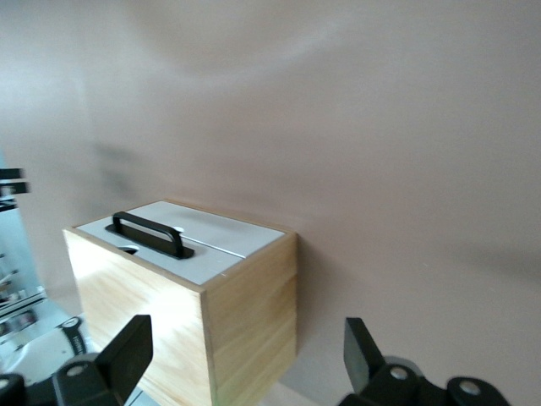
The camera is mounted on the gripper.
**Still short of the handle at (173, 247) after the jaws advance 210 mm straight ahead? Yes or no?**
Yes.

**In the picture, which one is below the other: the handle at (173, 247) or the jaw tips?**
The jaw tips.

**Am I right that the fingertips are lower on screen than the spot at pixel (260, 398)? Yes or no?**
No.

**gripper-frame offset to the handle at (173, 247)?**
4.9 in left, 1.3 in down and 11.4 in forward.

